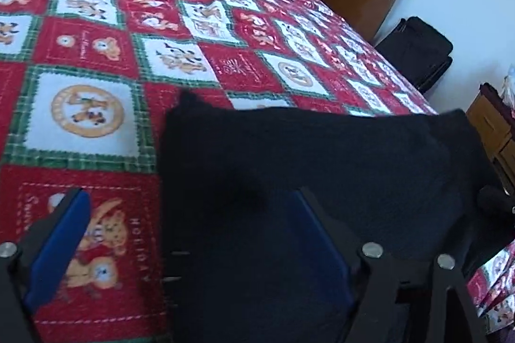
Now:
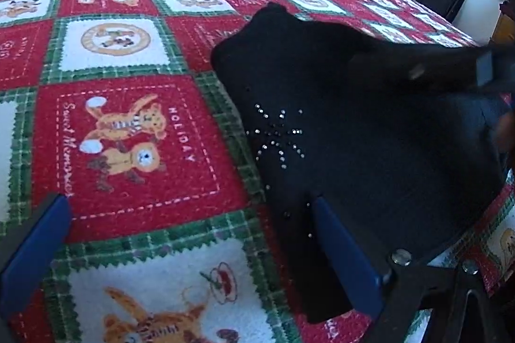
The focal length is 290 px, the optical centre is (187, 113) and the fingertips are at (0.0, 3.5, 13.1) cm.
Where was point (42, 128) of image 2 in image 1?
[4, 220]
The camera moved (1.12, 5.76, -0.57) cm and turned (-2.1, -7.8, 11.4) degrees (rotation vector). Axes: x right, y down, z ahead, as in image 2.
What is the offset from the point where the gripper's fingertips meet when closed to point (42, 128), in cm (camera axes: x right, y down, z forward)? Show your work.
Same point in image 1: (4, 220)
Lens distortion: too large to triangulate
Depth by eye ≈ 13.6 cm
Right of the camera ≈ -7.5 cm
Down from the camera ≈ 0.8 cm
From the fingertips = (right, down, depth) − fingertips = (-7.5, 0.8, 13.6) − (0.0, 3.5, 13.1) = (-7.5, -2.7, 0.5) cm
Would closing now pinch that exact spot? no
